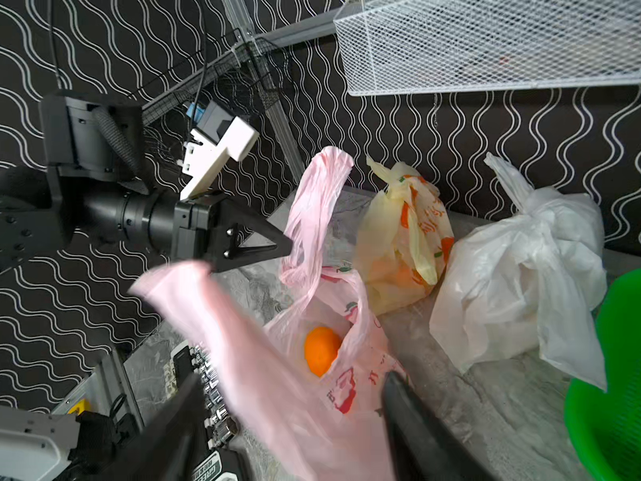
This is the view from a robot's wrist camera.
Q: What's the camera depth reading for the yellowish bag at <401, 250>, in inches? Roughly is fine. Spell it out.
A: Eighteen inches.
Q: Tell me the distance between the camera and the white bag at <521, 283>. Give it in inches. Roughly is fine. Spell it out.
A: Fourteen inches.
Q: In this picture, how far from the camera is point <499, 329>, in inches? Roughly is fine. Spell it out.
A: Fifteen inches.
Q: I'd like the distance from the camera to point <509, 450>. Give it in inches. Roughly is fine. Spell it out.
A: Fourteen inches.
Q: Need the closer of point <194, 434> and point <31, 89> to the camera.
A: Point <194, 434>.
